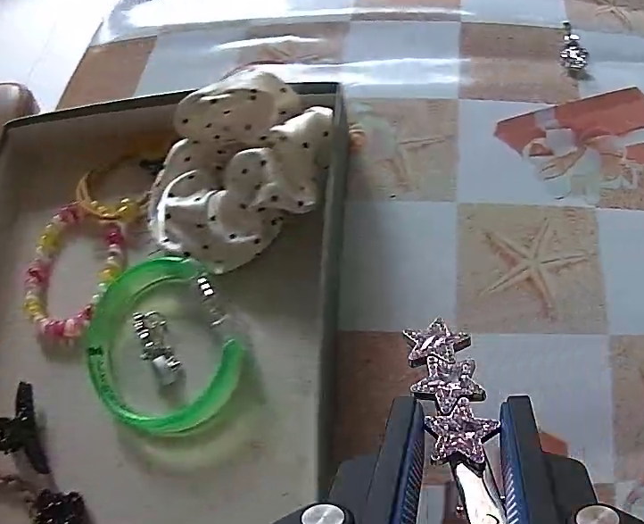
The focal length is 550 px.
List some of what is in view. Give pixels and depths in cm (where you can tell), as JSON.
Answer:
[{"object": "silver star hair clip", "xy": [453, 408], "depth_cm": 12.4}, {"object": "green bangle", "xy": [163, 350]}, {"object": "open box", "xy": [333, 234], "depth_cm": 22.9}, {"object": "dotted white scrunchie", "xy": [243, 171], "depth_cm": 23.1}]

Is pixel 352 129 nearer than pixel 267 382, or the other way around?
pixel 267 382

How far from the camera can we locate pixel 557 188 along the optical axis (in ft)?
0.808

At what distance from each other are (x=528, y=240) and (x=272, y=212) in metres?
0.116

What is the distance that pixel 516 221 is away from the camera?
0.797ft

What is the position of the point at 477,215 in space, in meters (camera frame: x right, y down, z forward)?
(0.072, -0.022, 0.248)

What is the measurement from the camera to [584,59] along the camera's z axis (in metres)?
0.275

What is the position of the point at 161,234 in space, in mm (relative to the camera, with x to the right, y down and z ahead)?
(-76, -13, 251)

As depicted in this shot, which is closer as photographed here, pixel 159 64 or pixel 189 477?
pixel 189 477

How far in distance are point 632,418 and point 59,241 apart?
297 mm

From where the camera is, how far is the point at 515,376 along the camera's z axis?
21.4 centimetres

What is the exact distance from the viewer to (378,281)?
244 millimetres

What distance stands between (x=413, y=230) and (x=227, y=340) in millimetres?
98

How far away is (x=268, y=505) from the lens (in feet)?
0.687

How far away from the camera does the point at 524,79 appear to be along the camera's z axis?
27.7 cm

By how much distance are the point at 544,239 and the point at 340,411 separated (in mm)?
120

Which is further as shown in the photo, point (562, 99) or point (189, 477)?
point (562, 99)

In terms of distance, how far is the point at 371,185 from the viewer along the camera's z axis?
265 mm
